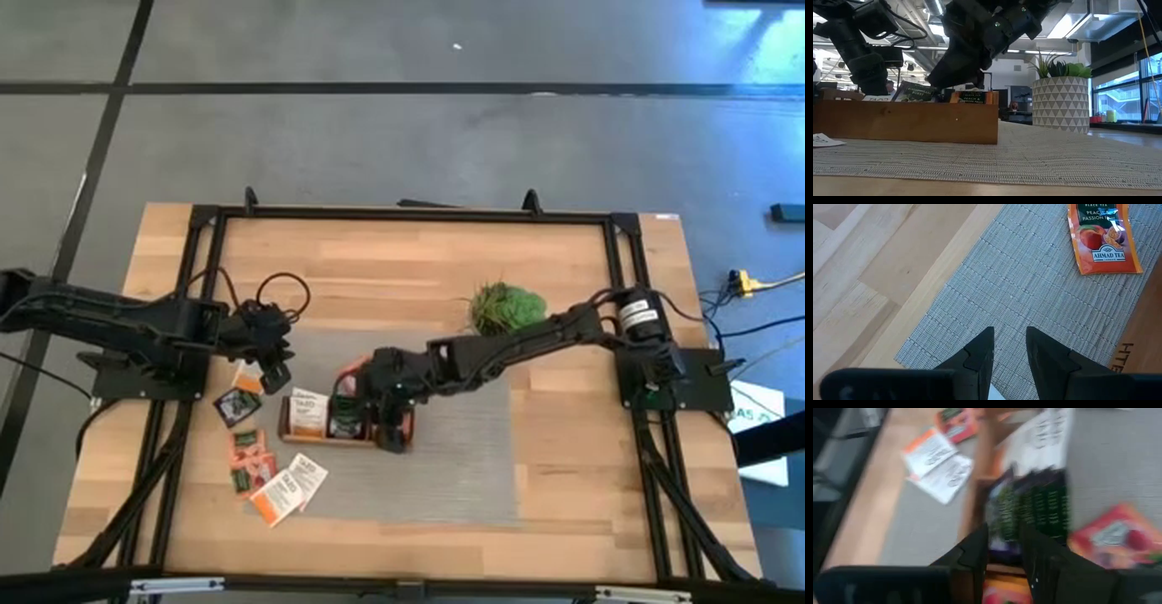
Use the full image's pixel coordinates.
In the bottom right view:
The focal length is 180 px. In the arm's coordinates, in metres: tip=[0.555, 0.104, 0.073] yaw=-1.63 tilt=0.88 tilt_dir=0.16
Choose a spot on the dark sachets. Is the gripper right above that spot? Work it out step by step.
Dark sachets: pixel (1036, 506)
Where the gripper would land: (1006, 538)
Error right in the picture ≈ 0.021 m
Error up in the picture ≈ 0.018 m
Picture right, in the arm's axes = (cos(yaw), sin(yaw)) = (cos(-1.63), sin(-1.63)) = (-0.059, -0.998)
Picture up, in the arm's axes = (-sin(yaw), cos(yaw)) = (0.998, -0.059)
Move = error right * picture right + error up * picture up = 0.021 * (-0.059, -0.998) + 0.018 * (0.998, -0.059) = (0.017, -0.022) m
New position = tip + move = (0.555, 0.104) + (0.017, -0.022) = (0.572, 0.082) m
Length of the move = sqrt(0.017^2 + (-0.022)^2) = 0.028 m
Lined up (within 0.02 m)? 0.028 >= 0.02, so no
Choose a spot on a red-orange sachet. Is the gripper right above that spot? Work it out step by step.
Red-orange sachet: pixel (1116, 536)
Where the gripper would land: (1006, 538)
Error right in the picture ≈ 0.088 m
Error up in the picture ≈ 0.014 m
Picture right, in the arm's axes = (cos(yaw), sin(yaw)) = (cos(-1.63), sin(-1.63)) = (-0.059, -0.998)
Picture up, in the arm's axes = (-sin(yaw), cos(yaw)) = (0.998, -0.059)
Move = error right * picture right + error up * picture up = 0.088 * (-0.059, -0.998) + 0.014 * (0.998, -0.059) = (0.009, -0.089) m
New position = tip + move = (0.555, 0.104) + (0.009, -0.089) = (0.564, 0.015) m
Length of the move = sqrt(0.009^2 + (-0.089)^2) = 0.089 m
Lined up (within 0.02 m)? 0.089 >= 0.02, so no
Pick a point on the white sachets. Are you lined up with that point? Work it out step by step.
White sachets: pixel (1045, 432)
Where the gripper would land: (1006, 538)
Error right in the picture ≈ 0.037 m
Error up in the picture ≈ 0.088 m
Picture right, in the arm's axes = (cos(yaw), sin(yaw)) = (cos(-1.63), sin(-1.63)) = (-0.059, -0.998)
Picture up, in the arm's axes = (-sin(yaw), cos(yaw)) = (0.998, -0.059)
Move = error right * picture right + error up * picture up = 0.037 * (-0.059, -0.998) + 0.088 * (0.998, -0.059) = (0.086, -0.042) m
New position = tip + move = (0.555, 0.104) + (0.086, -0.042) = (0.641, 0.062) m
Length of the move = sqrt(0.086^2 + (-0.042)^2) = 0.096 m
Lined up (within 0.02 m)? 0.096 >= 0.02, so no
